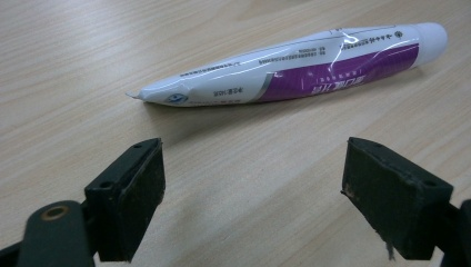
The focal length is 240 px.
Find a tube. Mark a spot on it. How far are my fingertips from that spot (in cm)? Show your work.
Where the fingertips would meet: pixel (256, 149), depth ~ 11.4 cm
Tube: pixel (339, 58), depth ~ 14.8 cm
Ahead = object depth - fingertip depth = 14.8 - 11.4 = 3.4 cm
Right of the fingertips ~ 5.4 cm
Down from the fingertips ~ -5.4 cm
Total distance = sqrt(ahead**2 + right**2 + down**2) = sqrt(3.4**2 + 5.4**2 + (-5.4)**2) = 8.4 cm
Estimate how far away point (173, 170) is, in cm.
13.2
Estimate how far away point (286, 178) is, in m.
0.130
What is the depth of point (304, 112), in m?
0.153
